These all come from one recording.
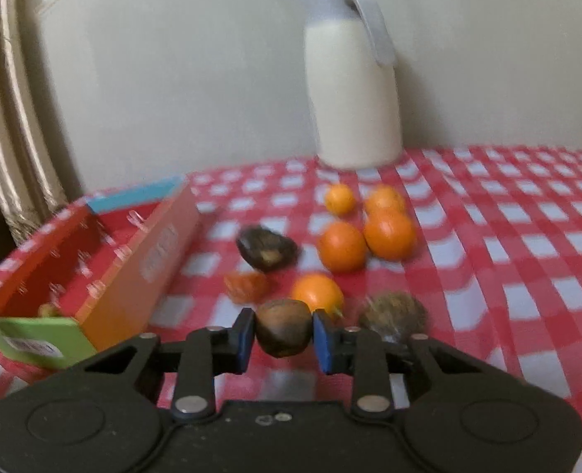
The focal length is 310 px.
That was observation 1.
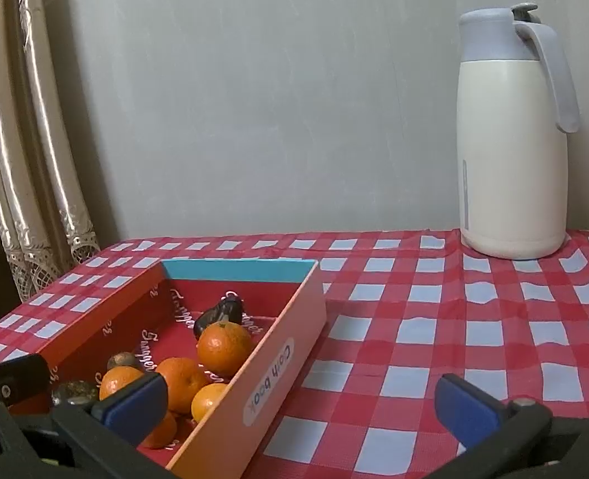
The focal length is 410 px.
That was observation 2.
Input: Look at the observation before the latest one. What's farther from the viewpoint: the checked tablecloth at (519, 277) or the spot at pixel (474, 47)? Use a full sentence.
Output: Of the checked tablecloth at (519, 277) and the spot at pixel (474, 47), the more distant from the viewpoint is the spot at pixel (474, 47).
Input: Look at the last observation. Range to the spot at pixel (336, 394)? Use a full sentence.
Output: The distance between the lens and the spot at pixel (336, 394) is 10.4 inches.
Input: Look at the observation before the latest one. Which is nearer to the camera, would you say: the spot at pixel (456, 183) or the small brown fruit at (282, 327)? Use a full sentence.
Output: Of the two, the spot at pixel (456, 183) and the small brown fruit at (282, 327), the one nearest the camera is the small brown fruit at (282, 327).
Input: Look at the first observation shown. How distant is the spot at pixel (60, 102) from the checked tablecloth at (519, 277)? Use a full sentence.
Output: In the real scene, the checked tablecloth at (519, 277) and the spot at pixel (60, 102) are separated by 36.2 inches, point to point.
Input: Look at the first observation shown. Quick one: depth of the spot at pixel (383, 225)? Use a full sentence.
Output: The camera is separated from the spot at pixel (383, 225) by 8.8 inches.
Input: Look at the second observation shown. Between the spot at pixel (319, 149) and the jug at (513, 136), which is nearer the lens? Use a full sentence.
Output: Checking the jug at (513, 136) against the spot at pixel (319, 149), the one with less depth is the jug at (513, 136).
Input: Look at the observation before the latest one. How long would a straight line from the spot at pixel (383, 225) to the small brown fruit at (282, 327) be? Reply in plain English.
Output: Straight-line distance, the spot at pixel (383, 225) to the small brown fruit at (282, 327): 5.2 inches.
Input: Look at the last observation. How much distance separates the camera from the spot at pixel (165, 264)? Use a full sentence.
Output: The distance between the lens and the spot at pixel (165, 264) is 15.6 inches.
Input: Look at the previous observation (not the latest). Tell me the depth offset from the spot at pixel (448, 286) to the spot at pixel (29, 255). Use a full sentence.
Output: From the camera, the spot at pixel (29, 255) is more distant than the spot at pixel (448, 286) by 1.9 inches.
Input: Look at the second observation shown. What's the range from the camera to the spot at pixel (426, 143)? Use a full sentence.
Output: The spot at pixel (426, 143) has a depth from the camera of 20.6 inches.
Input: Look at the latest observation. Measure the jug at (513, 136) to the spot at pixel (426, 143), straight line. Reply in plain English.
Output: Straight-line distance, the jug at (513, 136) to the spot at pixel (426, 143): 6.8 inches.
